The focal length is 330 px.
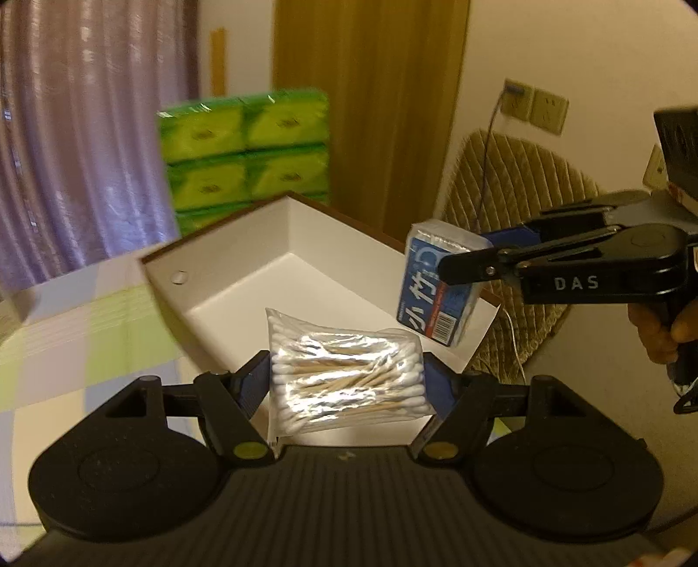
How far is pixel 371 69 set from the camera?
622 millimetres

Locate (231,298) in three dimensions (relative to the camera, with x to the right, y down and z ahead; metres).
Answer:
(-0.173, 0.028, 0.469)

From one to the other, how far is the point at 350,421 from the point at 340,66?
674 mm

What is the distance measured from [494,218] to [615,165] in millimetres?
322

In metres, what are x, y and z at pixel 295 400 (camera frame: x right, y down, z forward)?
(-0.020, 0.047, 0.120)

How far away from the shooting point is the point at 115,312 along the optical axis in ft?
1.407

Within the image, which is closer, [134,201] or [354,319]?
[354,319]

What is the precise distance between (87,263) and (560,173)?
5.653 ft

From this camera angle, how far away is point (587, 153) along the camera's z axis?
500mm

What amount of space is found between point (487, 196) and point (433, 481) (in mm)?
744

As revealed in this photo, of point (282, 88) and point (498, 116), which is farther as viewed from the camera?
point (498, 116)

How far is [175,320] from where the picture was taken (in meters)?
0.324

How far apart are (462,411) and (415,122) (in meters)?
0.842

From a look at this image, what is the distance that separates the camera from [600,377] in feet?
2.015

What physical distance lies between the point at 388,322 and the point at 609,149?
0.571 meters

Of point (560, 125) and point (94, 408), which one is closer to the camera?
point (94, 408)

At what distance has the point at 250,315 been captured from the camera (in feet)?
1.477

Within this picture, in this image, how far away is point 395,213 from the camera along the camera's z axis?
0.958 metres

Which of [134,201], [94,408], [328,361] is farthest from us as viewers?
[134,201]

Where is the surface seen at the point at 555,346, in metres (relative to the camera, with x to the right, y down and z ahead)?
(0.549, 0.174, 0.717)

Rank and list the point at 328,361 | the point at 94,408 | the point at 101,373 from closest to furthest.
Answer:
the point at 328,361 → the point at 94,408 → the point at 101,373

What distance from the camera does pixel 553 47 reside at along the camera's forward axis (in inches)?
17.64

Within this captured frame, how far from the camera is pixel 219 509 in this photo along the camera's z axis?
0.139 feet
